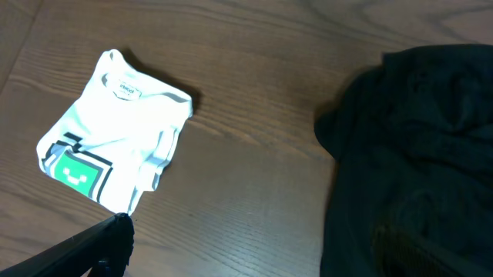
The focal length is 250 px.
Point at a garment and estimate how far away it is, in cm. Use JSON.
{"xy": [105, 149], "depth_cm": 36.7}
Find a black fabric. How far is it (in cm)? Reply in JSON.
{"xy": [404, 135], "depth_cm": 33.8}
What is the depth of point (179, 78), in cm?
42.1
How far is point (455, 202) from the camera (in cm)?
31.0
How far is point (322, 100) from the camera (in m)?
0.375
